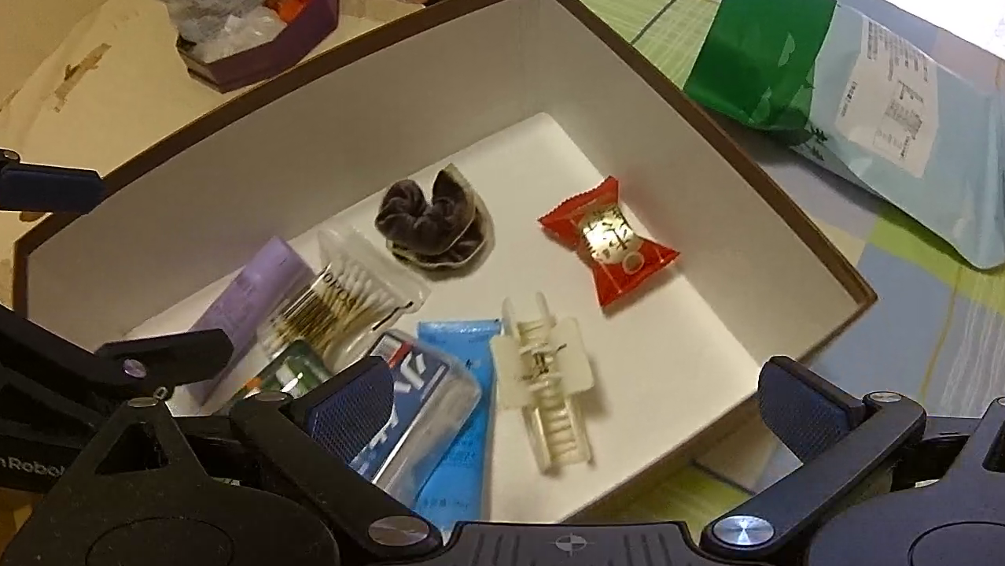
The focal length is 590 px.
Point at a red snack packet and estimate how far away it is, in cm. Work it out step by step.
Pixel: (591, 224)
Edges: (578, 195), (642, 283)
Size in the image = √((642 - 578)² + (283 - 195)²) = 109 px
Actual size ≈ 6.4 cm
Distance = focal length · actual size / size in the image = 590 · 6.4 / 109 = 34.6 cm
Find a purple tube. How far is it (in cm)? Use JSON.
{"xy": [277, 271], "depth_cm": 31.1}
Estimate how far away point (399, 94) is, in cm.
32.0
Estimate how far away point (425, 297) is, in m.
0.329
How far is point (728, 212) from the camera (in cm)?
26.2
